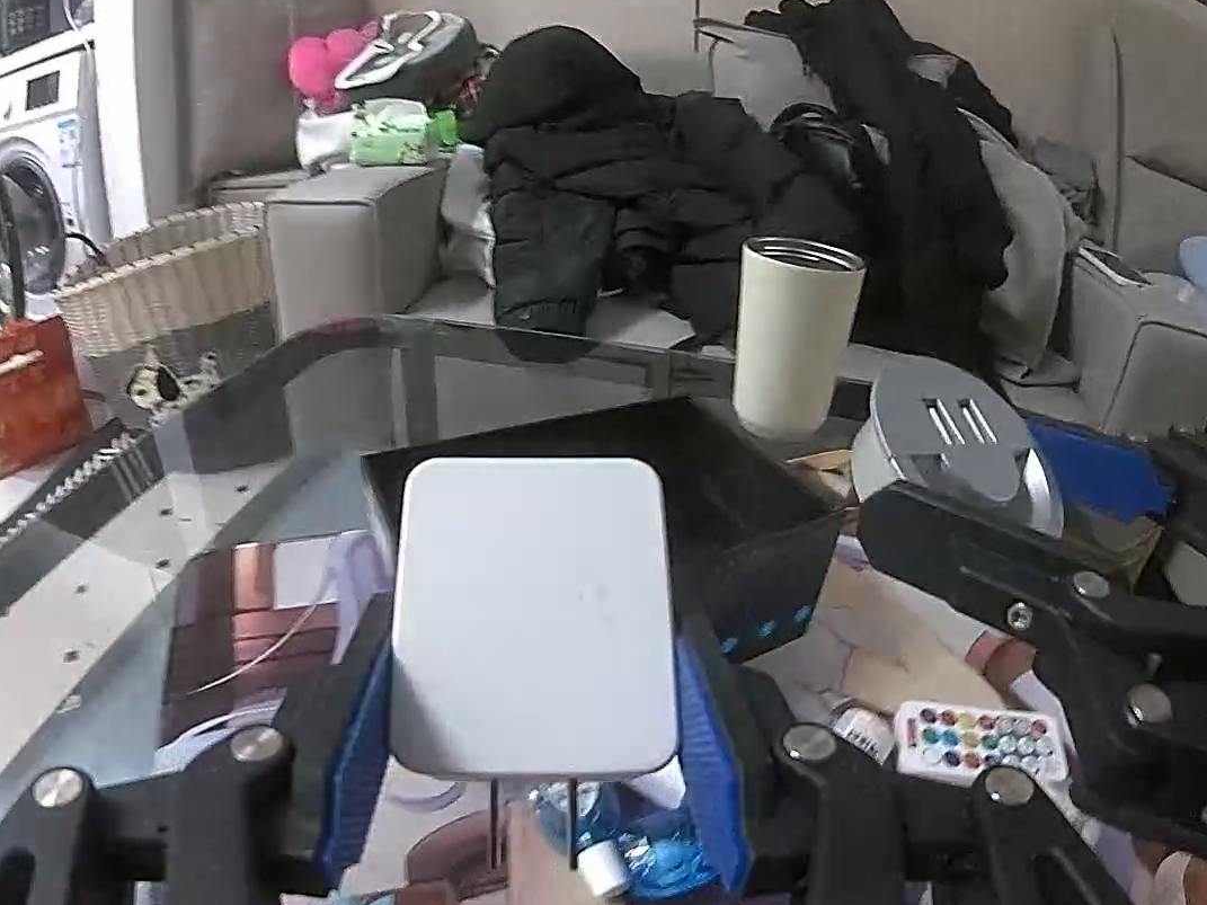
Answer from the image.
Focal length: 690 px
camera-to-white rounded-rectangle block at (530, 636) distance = 107mm
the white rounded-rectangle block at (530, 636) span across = 45mm
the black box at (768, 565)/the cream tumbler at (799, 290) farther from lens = the cream tumbler
